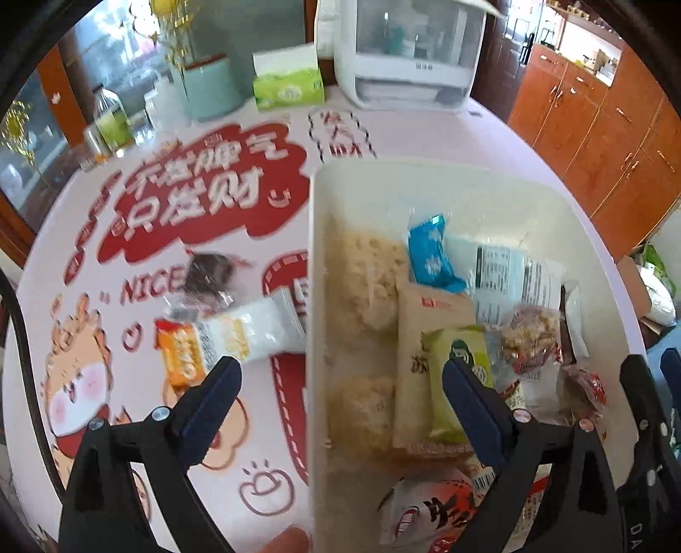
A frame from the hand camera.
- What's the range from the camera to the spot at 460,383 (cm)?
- about 9.1 cm
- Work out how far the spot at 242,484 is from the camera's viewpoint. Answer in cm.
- about 14.7 cm
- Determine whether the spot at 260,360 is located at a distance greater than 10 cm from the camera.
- yes
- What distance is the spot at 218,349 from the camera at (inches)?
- about 6.8 in
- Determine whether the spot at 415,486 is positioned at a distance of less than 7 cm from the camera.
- no
